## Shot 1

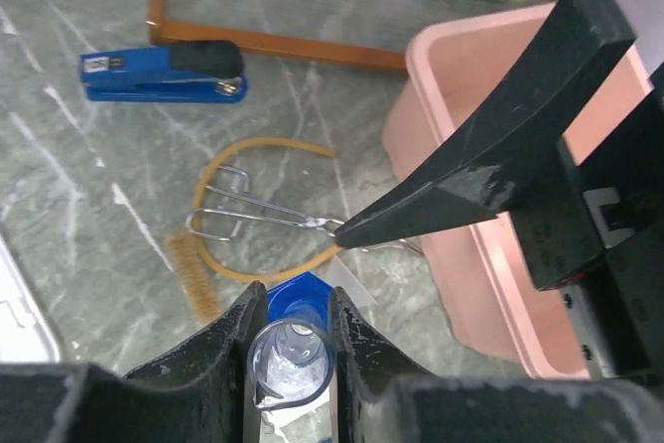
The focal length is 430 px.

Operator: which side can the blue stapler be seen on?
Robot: left
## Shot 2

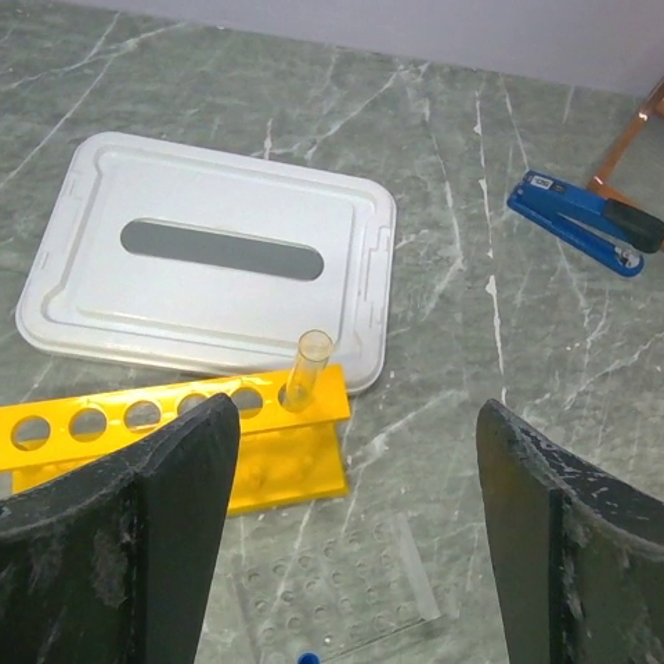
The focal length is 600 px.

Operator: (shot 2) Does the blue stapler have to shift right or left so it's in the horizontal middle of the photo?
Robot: left
